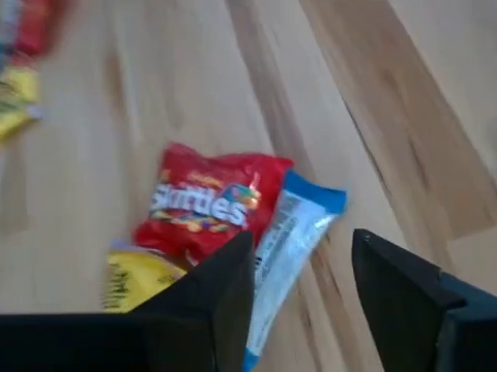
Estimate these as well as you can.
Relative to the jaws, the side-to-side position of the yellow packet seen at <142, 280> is 7 cm to the left.
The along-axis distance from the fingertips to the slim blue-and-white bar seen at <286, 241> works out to 3 cm.
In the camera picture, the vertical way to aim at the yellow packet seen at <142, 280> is down.
